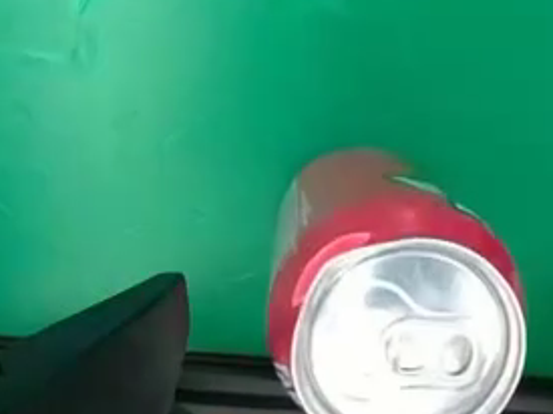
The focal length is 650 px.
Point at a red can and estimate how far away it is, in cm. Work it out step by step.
Location: (397, 314)
Edge pixels: (270, 304), (521, 304)
Span in the image = 521 - 270 = 251 px
True span ~ 5.4 cm
Distance = focal length * true span / span in the image = 650 * 5.4 / 251 = 14.0 cm
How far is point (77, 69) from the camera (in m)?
0.22
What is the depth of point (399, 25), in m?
0.24
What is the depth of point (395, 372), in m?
0.13
